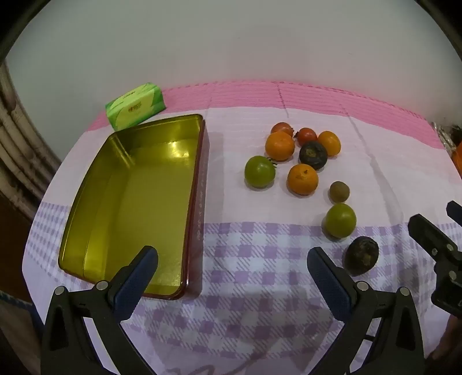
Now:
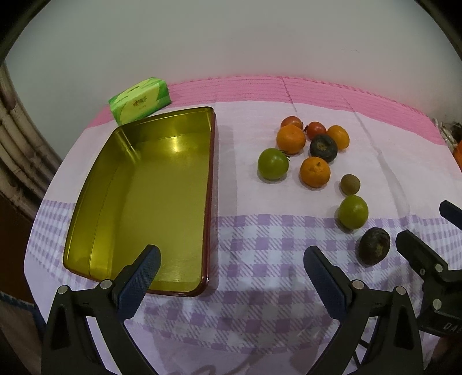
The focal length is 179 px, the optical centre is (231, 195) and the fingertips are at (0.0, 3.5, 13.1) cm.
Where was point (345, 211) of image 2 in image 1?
[331, 220]
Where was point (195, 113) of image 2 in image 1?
[185, 120]
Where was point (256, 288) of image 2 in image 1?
[237, 294]
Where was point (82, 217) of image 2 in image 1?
[77, 220]
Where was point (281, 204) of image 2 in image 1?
[267, 212]
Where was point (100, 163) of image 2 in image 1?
[96, 167]
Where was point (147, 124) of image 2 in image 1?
[141, 130]
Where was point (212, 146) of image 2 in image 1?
[199, 153]
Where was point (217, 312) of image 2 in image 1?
[200, 315]
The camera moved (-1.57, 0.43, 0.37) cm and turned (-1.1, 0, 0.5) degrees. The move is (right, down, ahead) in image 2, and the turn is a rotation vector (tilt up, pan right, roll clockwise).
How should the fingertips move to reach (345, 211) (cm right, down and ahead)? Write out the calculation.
Same point in image 1: (331, 220)
Lens distortion: too large to triangulate
Depth by eye ≈ 15.7 cm
Right of the camera ≈ 11.7 cm
Down from the camera ≈ 1.7 cm
From the fingertips = (right, down, depth) − fingertips = (11.7, 1.7, 15.7) − (0.0, 3.5, 13.1) = (11.7, -1.8, 2.6) cm
If I closed now, would that point be between the fingertips? no
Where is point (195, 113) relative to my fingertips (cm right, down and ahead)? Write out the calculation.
Same point in image 1: (185, 120)
Lens distortion: small
Corrected for the turn = (185, 120) rotated by (1.1, 0, -0.5) degrees = (184, 116)
Shift in x = 184 − 195 = -11 px
Pixels from centre = 184 − 231 = -47 px
Depth = (focal length × move right − pixels from centre × move ahead) / shift = (179 × (-1.57) − (-47) × 0.37) / (-11) = (-281.03 − (-17.39)) / (-11) = -263.64 / (-11) = 24.0 cm
Right of the camera ≈ -5.4 cm
Down from the camera ≈ -12.2 cm
From the fingertips = (right, down, depth) − fingertips = (-5.4, -12.2, 24.0) − (0.0, 3.5, 13.1) = (-5.4, -15.7, 10.9) cm
If I closed now, would that point be between the fingertips? no
